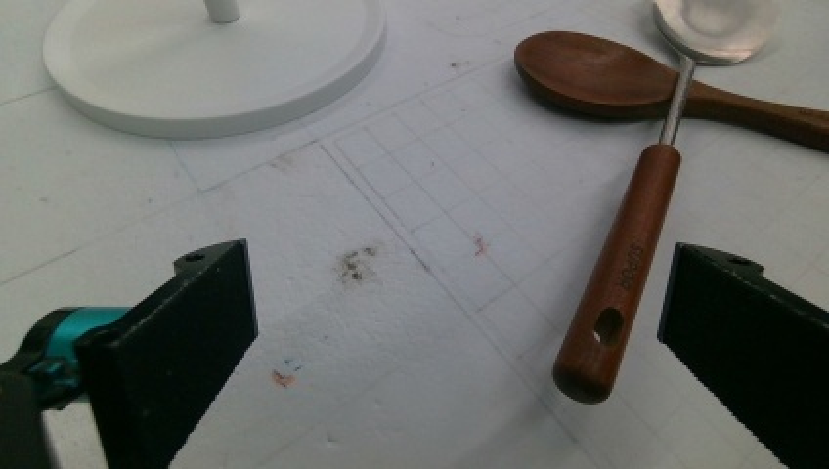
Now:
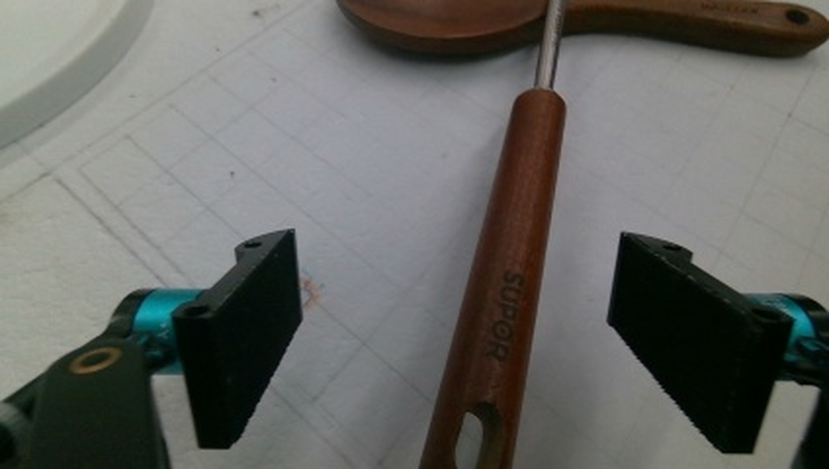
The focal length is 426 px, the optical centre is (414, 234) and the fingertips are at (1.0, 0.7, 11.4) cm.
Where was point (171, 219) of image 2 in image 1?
[391, 183]
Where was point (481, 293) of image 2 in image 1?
[614, 252]
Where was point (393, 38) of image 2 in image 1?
[553, 96]
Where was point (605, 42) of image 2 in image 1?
[714, 126]
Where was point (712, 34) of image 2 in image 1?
[804, 134]
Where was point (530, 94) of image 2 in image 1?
[657, 146]
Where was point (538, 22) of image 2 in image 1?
[664, 103]
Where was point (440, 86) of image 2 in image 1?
[581, 136]
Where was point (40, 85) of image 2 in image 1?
[320, 87]
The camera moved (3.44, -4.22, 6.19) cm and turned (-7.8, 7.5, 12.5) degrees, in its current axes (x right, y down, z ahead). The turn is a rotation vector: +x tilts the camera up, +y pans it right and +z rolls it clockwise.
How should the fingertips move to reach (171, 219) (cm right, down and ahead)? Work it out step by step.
In image 1: (391, 183)
Lens distortion: small
With the camera's turn undone = (391, 183) rotated by (7.8, -7.5, -12.5) degrees = (316, 135)
Disparity in x = 316 − 171 = 145 px
Pixels from centre = 316 − 414 = -98 px
Depth = (focal length × move right − pixels from centre × move ahead) / disparity = (426 × 3.44 − (-98) × 6.19) / 145 = (1465.44 − (-606.62)) / 145 = 2072.06 / 145 = 14.3 cm
Right of the camera = (x − centre x) × depth / focal length = (171 − 414) × 14.3 / 426 = -8.2 cm
Down from the camera = (y − centre y) × depth / focal length = (219 − 234) × 14.3 / 426 = -0.5 cm
Offset = (right, down, depth) − fingertips = (-8.2, -0.5, 14.3) − (1.0, 0.7, 11.4) = (-9.2, -1.2, 2.9) cm
Between the fingers? no
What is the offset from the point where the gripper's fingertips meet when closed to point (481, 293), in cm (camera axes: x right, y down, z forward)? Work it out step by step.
In image 1: (614, 252)
Lens distortion: small
With the camera's turn undone = (614, 252) rotated by (7.8, -7.5, -12.5) degrees = (544, 159)
Disparity in y = 159 − 293 = -134 px
Pixels from centre = 159 − 234 = -75 px
Depth = (focal length × move down − pixels from centre × move ahead) / disparity = (426 × (-4.22) − (-75) × 6.19) / (-134) = (-1797.72 − (-464.25)) / (-134) = -1333.47 / (-134) = 10.0 cm
Right of the camera = (x − centre x) × depth / focal length = (481 − 414) × 10.0 / 426 = 1.6 cm
Down from the camera = (y − centre y) × depth / focal length = (293 − 234) × 10.0 / 426 = 1.4 cm
Offset = (right, down, depth) − fingertips = (1.6, 1.4, 10.0) − (1.0, 0.7, 11.4) = (0.6, 0.7, -1.4) cm
Between the fingers? yes
